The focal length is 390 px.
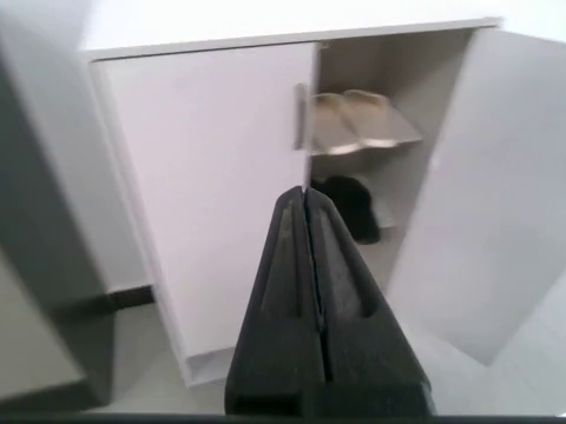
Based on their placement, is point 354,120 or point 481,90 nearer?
point 481,90

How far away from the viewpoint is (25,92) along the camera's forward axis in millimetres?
670

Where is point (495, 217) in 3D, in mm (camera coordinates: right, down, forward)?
(356, 9, 648)

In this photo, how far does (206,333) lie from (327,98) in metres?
0.536

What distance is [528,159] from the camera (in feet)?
1.919

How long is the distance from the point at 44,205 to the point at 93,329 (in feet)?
1.044

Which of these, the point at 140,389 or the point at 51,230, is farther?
the point at 140,389

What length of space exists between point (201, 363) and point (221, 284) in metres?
0.362

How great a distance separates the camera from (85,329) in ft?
2.624

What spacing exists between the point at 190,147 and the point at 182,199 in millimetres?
86

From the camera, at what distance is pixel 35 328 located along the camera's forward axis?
645 mm

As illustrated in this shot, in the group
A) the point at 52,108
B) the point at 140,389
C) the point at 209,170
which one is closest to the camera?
the point at 209,170

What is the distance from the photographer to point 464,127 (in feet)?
2.064

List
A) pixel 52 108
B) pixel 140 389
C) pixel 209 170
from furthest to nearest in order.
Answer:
pixel 140 389 → pixel 52 108 → pixel 209 170

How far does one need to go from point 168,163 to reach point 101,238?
1.613 ft

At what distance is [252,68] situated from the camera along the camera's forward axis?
0.480 m

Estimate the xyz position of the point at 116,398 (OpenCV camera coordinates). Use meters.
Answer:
(-0.393, 0.441, 0.881)

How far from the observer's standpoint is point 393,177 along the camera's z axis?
32.35 inches

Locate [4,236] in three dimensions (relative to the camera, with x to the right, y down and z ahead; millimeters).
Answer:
(-402, 35, 537)

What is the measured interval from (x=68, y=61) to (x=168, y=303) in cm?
46.2

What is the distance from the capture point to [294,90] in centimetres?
51.4

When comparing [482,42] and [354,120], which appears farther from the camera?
[354,120]

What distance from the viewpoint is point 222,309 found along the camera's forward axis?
75.4 centimetres
